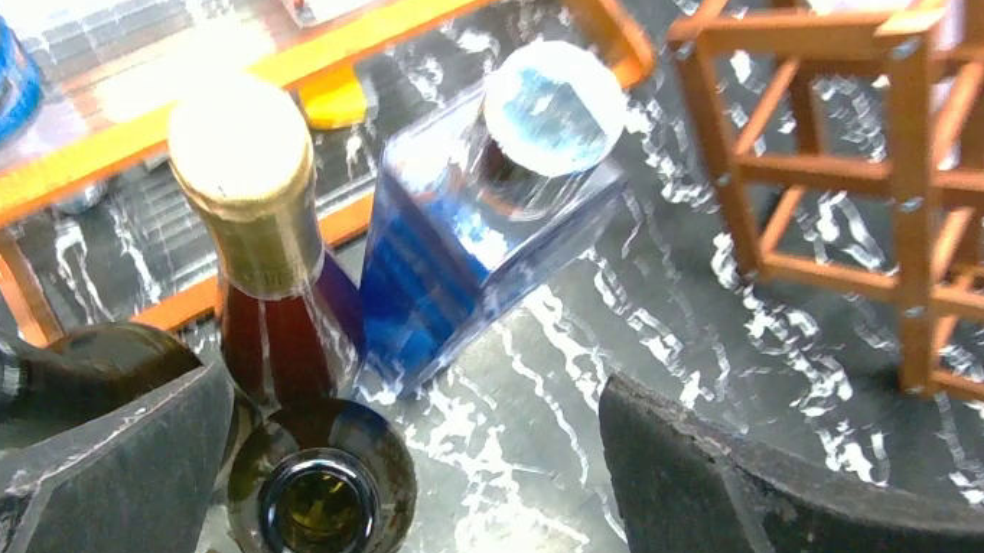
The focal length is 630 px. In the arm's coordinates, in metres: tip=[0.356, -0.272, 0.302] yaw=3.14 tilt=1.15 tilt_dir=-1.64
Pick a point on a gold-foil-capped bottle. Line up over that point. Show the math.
Gold-foil-capped bottle: at (254, 225)
Spot straight below the gripper: (374, 414)
Error right in the image ≈ -0.036 m
Error up in the image ≈ 0.028 m
Image right, in the arm's axes = (cos(yaw), sin(yaw)) = (cos(3.14), sin(3.14)) = (-1.000, 0.002)
Image up, in the arm's axes = (-sin(yaw), cos(yaw)) = (-0.002, -1.000)
Move = error right × image right + error up × image up = -0.036 × (-1.000, 0.002) + 0.028 × (-0.002, -1.000) = (0.036, -0.028) m
Target = tip + move = (0.356, -0.272) + (0.036, -0.028) = (0.392, -0.300) m
Distance to move = √(0.036² + (-0.028)²) = 0.046 m
Lined up already (within 0.02 m)? 0.046 ≥ 0.02, so no
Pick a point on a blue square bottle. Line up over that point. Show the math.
Blue square bottle: at (485, 225)
Spot straight below the gripper: (374, 414)
Error right in the image ≈ 0.021 m
Error up in the image ≈ 0.043 m
Image right, in the arm's axes = (cos(yaw), sin(yaw)) = (cos(3.14), sin(3.14)) = (-1.000, 0.002)
Image up, in the arm's axes = (-sin(yaw), cos(yaw)) = (-0.002, -1.000)
Move = error right × image right + error up × image up = 0.021 × (-1.000, 0.002) + 0.043 × (-0.002, -1.000) = (-0.021, -0.043) m
Target = tip + move = (0.356, -0.272) + (-0.021, -0.043) = (0.335, -0.315) m
Distance to move = √((-0.021)² + (-0.043)²) = 0.048 m
Lined up already (within 0.02 m)? 0.048 ≥ 0.02, so no
